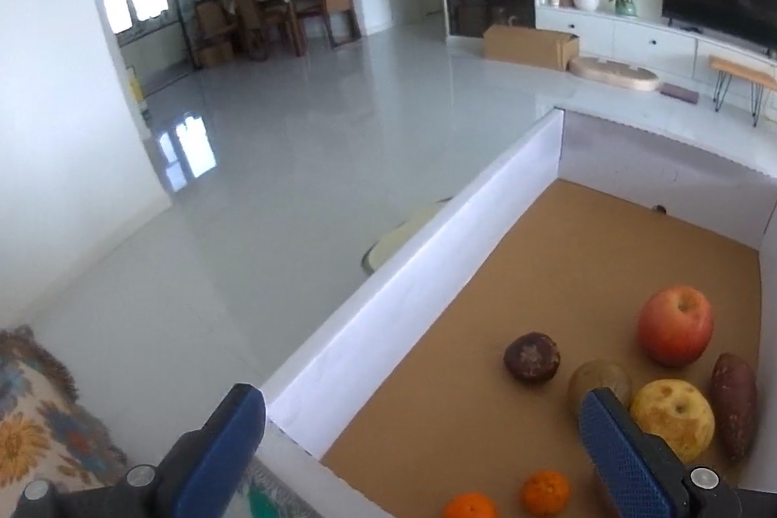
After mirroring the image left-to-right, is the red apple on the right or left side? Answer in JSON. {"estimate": "left"}
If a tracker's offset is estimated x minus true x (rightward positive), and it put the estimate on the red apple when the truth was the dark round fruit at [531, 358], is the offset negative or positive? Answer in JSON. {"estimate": "positive"}
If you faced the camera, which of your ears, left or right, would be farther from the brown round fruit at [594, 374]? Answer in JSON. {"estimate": "right"}
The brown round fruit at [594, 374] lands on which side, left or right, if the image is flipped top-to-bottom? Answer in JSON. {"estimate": "right"}
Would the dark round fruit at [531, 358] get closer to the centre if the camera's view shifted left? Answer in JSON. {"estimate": "no"}
